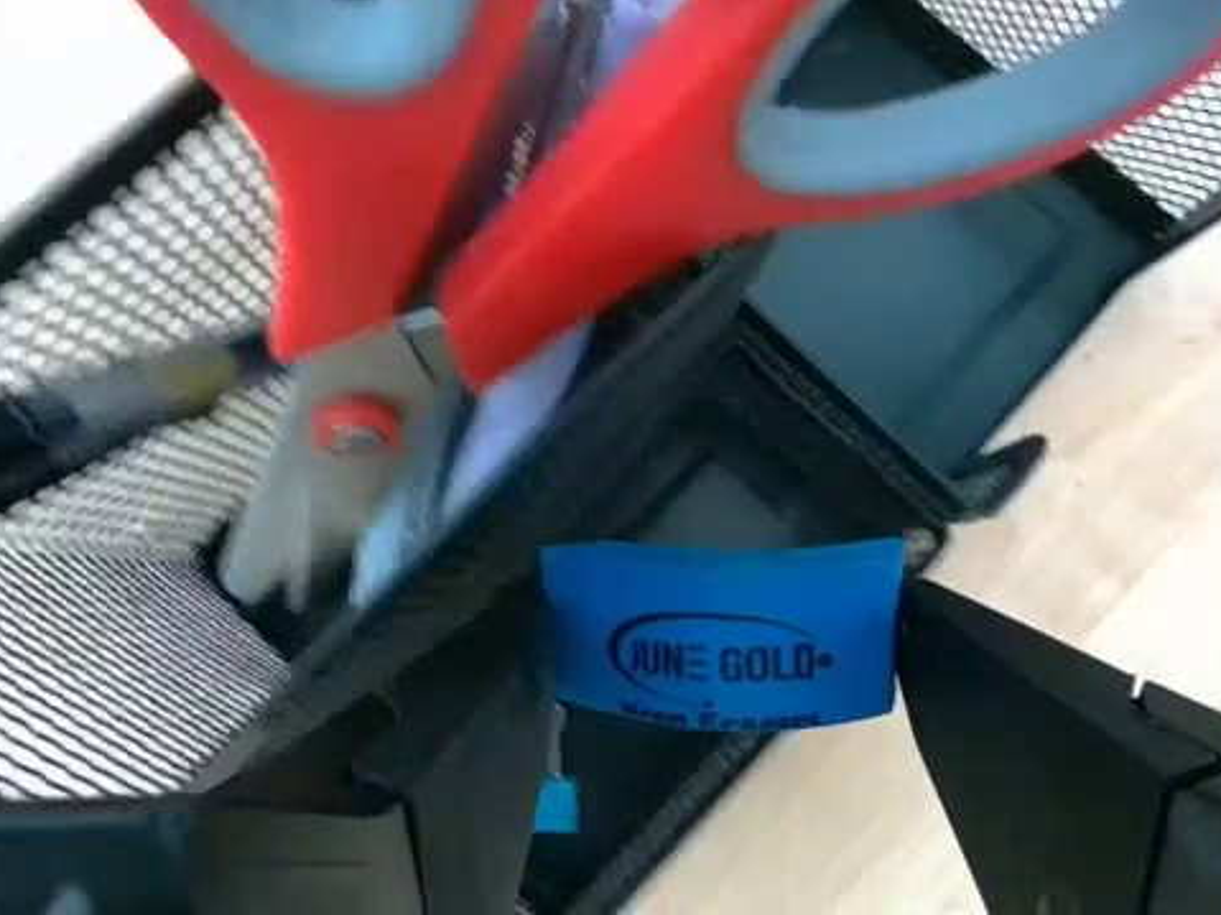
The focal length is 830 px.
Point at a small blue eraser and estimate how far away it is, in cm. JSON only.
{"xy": [707, 638], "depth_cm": 9.6}
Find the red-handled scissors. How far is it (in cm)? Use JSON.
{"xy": [363, 77], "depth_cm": 6.5}
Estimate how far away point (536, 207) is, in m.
0.087
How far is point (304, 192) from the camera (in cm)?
7.5
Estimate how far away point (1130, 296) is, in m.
0.194
